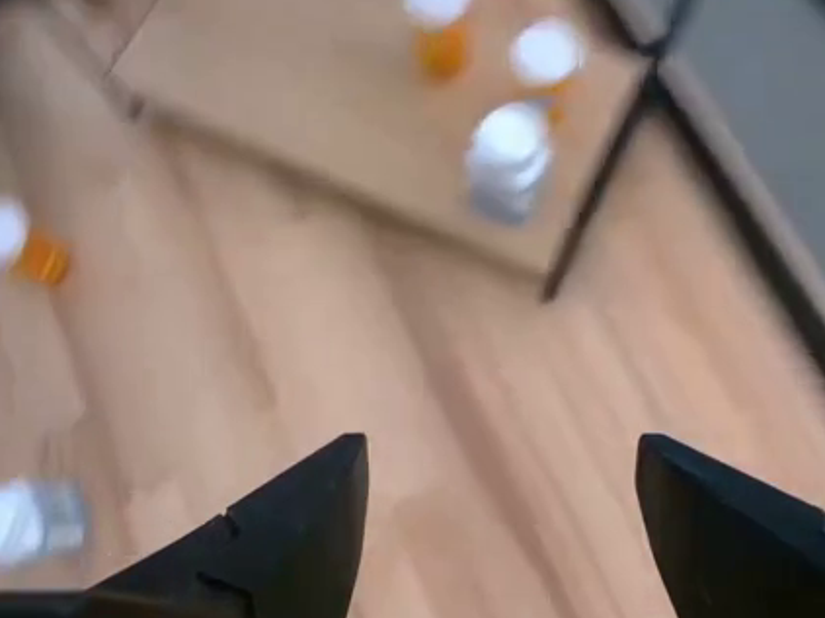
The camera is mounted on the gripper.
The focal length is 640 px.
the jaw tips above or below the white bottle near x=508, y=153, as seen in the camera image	below
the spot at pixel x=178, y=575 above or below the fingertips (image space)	below
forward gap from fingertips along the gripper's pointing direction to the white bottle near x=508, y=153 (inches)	12.4
